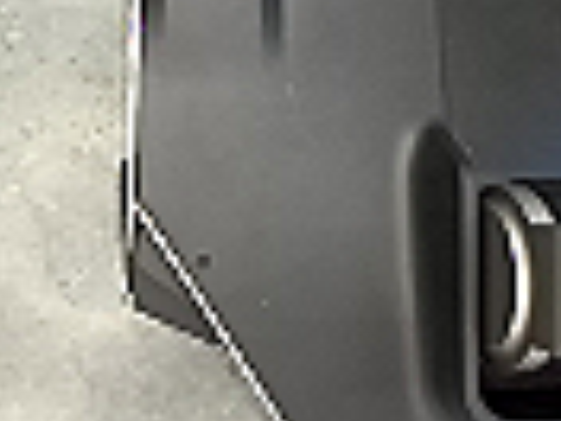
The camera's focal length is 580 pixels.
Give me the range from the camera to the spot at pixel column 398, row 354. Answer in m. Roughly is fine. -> 0.39 meters
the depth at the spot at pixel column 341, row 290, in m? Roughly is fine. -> 0.40 meters
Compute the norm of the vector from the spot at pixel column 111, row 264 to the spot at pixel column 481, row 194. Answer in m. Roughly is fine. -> 0.48 meters
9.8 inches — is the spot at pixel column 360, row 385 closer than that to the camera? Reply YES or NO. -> NO
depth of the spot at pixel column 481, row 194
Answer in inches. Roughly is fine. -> 15 inches
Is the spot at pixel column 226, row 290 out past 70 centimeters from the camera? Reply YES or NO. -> NO
